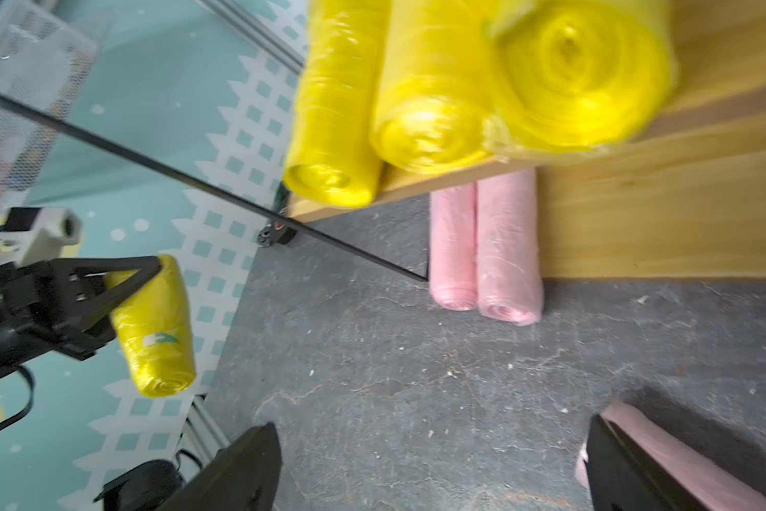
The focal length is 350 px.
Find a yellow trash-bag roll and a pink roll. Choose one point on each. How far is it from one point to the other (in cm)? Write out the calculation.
Yellow trash-bag roll: pixel (152, 319), depth ≈ 33.8 cm
Pink roll: pixel (508, 275), depth ≈ 26.1 cm
Gap across the image ≈ 33.4 cm
Depth gap = 33.8 − 26.1 = 7.7 cm
Straight-line distance = √(gap across the image² + depth gap²) = √(33.4² + 7.7²) = 34.3 cm
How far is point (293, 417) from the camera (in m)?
0.484
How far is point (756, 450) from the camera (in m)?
0.193
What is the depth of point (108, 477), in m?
0.626
